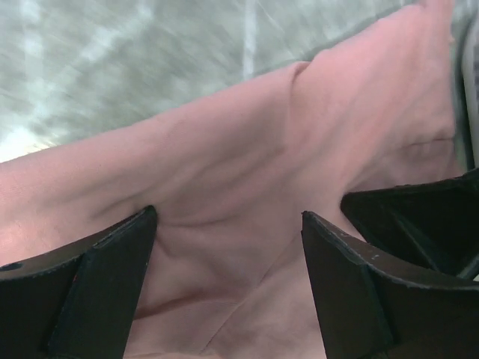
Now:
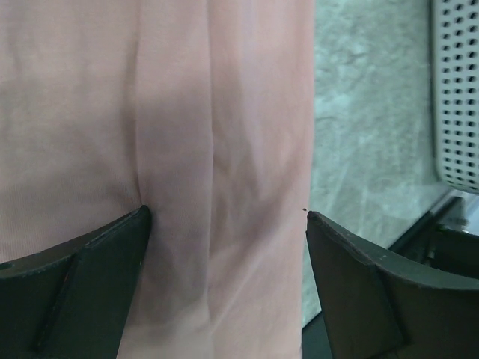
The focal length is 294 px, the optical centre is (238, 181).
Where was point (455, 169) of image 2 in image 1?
out of view
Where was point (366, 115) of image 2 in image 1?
hidden
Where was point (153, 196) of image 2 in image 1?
moved
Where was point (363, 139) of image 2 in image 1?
hidden
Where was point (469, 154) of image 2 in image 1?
out of view
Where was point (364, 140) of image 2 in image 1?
hidden
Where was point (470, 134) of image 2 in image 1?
out of view
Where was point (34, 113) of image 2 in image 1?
out of view
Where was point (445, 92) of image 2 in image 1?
out of view
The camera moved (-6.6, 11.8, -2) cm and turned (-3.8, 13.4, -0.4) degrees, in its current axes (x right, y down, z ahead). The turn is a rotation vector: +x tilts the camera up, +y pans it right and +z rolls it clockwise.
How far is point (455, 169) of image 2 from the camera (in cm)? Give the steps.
Match in image 1: out of view, so can't triangulate
Estimated depth ≈ 33.2 cm
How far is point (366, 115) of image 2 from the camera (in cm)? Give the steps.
Match in image 1: hidden, so can't triangulate
Estimated depth ≈ 26.2 cm
